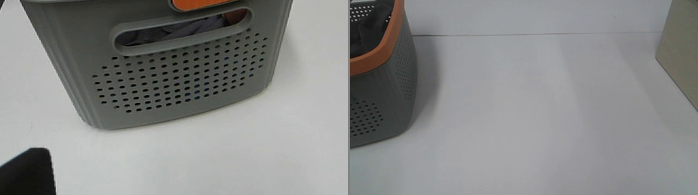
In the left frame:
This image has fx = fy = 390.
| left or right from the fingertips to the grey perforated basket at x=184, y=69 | left |
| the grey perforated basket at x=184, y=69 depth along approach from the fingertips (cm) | 23.9 |
